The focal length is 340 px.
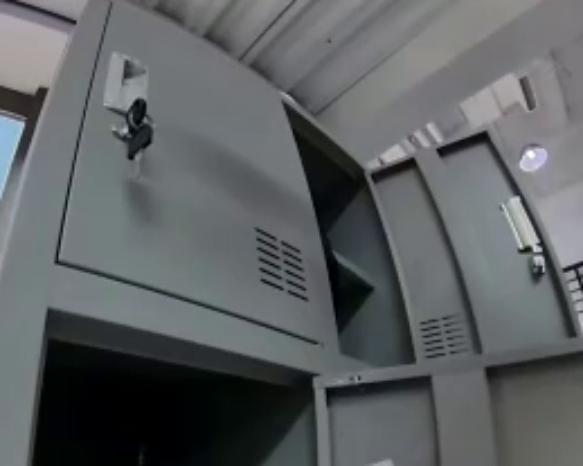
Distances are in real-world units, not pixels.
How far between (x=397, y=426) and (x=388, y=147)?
172.4 centimetres

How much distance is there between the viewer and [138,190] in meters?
0.241

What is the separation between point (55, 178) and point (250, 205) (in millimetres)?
188

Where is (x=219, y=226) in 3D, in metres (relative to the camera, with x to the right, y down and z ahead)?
(-0.058, -0.007, 0.292)

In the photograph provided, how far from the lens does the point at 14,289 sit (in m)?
0.131

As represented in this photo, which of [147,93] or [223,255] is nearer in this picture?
[223,255]

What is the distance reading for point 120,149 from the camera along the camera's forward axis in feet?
0.820

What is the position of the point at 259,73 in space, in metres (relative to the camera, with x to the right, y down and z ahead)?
(-0.100, -0.744, 1.697)

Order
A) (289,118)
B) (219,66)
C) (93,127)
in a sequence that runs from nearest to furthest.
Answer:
(93,127)
(219,66)
(289,118)

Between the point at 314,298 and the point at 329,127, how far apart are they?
163.9cm

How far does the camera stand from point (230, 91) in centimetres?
45.9

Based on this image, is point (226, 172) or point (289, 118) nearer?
point (226, 172)

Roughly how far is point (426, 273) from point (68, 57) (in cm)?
56.8

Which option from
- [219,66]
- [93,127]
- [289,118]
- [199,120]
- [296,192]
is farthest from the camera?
[289,118]

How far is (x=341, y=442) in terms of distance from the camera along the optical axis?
26.9 centimetres

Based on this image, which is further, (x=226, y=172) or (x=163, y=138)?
(x=226, y=172)

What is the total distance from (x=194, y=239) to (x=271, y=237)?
9.9 centimetres

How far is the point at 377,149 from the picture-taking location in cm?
185.7

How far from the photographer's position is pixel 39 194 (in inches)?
6.83

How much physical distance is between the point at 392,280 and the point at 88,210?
20.94 inches

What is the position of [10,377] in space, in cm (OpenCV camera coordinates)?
(-12.2, 5.8, 10.6)

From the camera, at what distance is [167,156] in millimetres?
289

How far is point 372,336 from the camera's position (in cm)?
60.9
